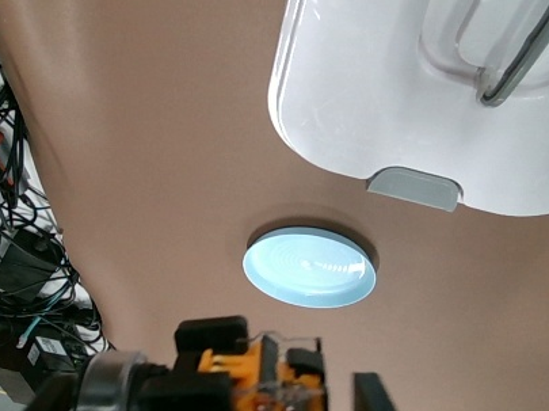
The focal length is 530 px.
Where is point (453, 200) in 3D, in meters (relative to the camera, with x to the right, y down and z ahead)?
(0.127, -0.004, 0.380)

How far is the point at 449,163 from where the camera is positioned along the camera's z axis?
0.356m

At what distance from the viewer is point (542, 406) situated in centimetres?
97.9

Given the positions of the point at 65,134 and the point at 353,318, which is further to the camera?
the point at 353,318

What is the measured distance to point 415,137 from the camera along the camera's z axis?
0.345m

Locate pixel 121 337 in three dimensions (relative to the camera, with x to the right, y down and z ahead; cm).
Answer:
(-31.1, 26.7, 105.2)

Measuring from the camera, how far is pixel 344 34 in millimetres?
297

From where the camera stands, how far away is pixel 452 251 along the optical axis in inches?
26.74

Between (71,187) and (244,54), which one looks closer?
(244,54)

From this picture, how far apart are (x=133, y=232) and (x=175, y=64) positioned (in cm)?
32.0

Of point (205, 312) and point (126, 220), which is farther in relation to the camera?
point (205, 312)

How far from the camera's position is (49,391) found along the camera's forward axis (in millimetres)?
138

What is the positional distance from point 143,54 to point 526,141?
1.176 feet

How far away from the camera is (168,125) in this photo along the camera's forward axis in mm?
585

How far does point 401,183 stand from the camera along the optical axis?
1.236 ft

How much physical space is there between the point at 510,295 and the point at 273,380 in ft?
2.232

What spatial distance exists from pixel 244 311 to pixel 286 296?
0.123 metres

